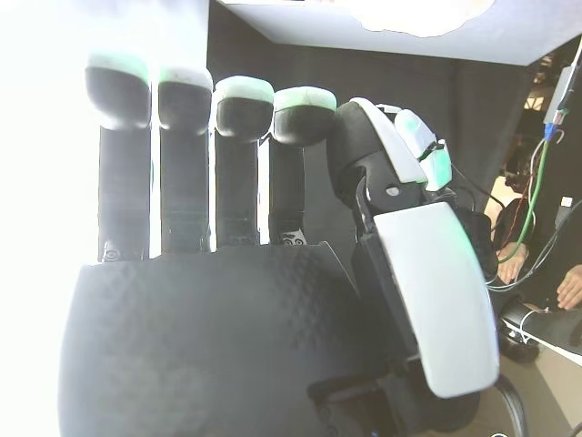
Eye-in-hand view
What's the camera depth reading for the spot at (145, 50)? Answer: 48.7 cm
